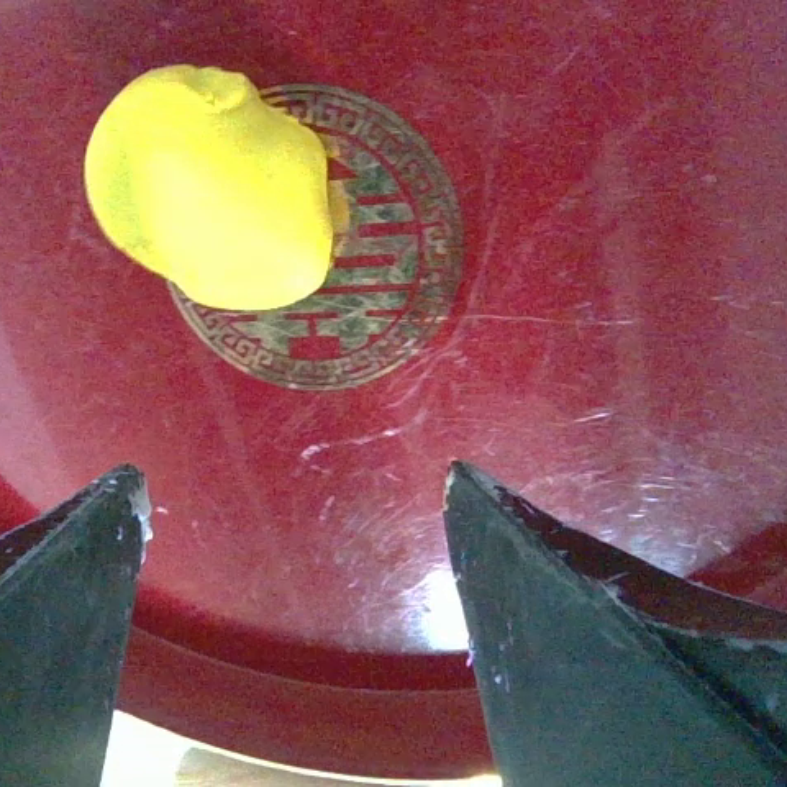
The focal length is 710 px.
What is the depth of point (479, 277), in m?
0.154
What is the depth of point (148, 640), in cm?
22.8
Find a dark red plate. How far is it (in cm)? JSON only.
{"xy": [669, 327], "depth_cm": 15.0}
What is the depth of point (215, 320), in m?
0.172
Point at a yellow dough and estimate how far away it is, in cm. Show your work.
Location: (205, 168)
Edge pixels: (111, 105), (326, 277)
Apparent span = √((326 - 111)² + (277 - 105)²) = 275 px
Real span ≈ 5.4 cm
Distance = focal length · real span / apparent span = 710 · 5.4 / 275 = 13.9 cm
